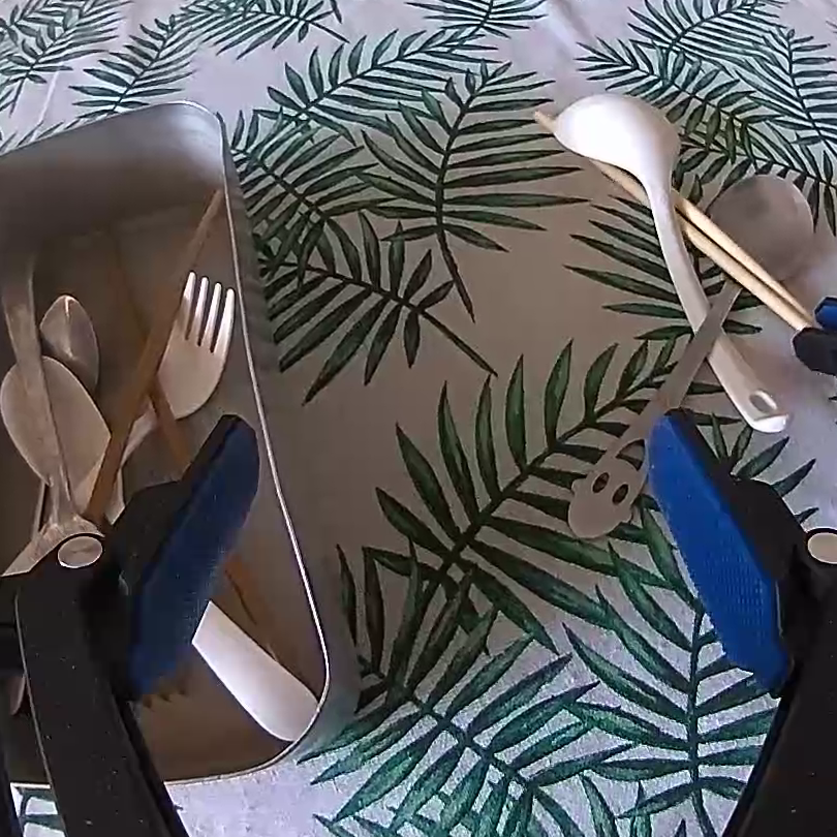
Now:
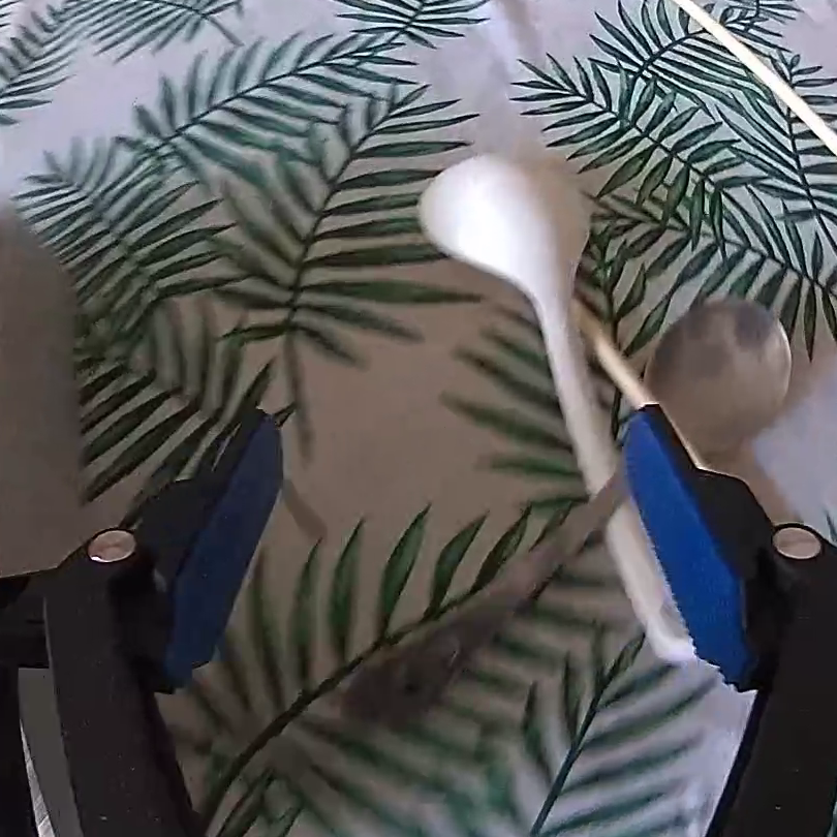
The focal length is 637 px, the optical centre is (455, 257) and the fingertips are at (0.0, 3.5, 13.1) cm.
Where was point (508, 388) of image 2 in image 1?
[616, 258]
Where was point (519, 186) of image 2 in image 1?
[628, 109]
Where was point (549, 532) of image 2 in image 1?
[667, 355]
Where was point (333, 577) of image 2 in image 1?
[505, 402]
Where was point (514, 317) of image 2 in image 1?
[610, 211]
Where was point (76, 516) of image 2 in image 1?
[281, 380]
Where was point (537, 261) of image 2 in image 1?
[649, 160]
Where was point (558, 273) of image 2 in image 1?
[663, 168]
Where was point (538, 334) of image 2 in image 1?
[637, 218]
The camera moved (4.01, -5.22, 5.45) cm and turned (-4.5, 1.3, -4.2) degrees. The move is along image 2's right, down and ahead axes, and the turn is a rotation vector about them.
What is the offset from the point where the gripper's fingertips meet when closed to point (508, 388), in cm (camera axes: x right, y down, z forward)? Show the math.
Same point in image 1: (616, 258)
Lens distortion: small
Without the rotation = (616, 258) rotated by (4.5, -1.3, 4.2) degrees = (602, 219)
Disparity in y = 219 - 388 = -169 px
Pixels from centre = 219 - 257 = -38 px
Depth = (focal length * move down - pixels from centre * move ahead) / disparity = (637 * (-5.22) - (-38) * 5.45) / (-169) = (-3325.14 - (-207.1)) / (-169) = -3118.04 / (-169) = 18.4 cm
Right of the camera = (x - centre x) * depth / focal length = (508 - 455) * 18.4 / 637 = 1.5 cm
Down from the camera = (y - centre y) * depth / focal length = (388 - 257) * 18.4 / 637 = 3.8 cm
Offset = (right, down, depth) - fingertips = (1.5, 3.8, 18.4) - (0.0, 3.5, 13.1) = (1.5, 0.3, 5.3) cm
Between the fingers? no
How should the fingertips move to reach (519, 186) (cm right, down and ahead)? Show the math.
Same point in image 1: (628, 109)
Lens distortion: small
Without the rotation = (628, 109) rotated by (4.5, -1.3, 4.2) degrees = (628, 69)
Disparity in y = 69 - 186 = -117 px
Pixels from centre = 69 - 257 = -188 px
Depth = (focal length * move down - pixels from centre * move ahead) / disparity = (637 * (-5.22) - (-188) * 5.45) / (-117) = (-3325.14 - (-1024.6)) / (-117) = -2300.54 / (-117) = 19.7 cm
Right of the camera = (x - centre x) * depth / focal length = (519 - 455) * 19.7 / 637 = 2.0 cm
Down from the camera = (y - centre y) * depth / focal length = (186 - 257) * 19.7 / 637 = -2.2 cm
Offset = (right, down, depth) - fingertips = (2.0, -2.2, 19.7) - (0.0, 3.5, 13.1) = (2.0, -5.7, 6.6) cm
Between the fingers? no
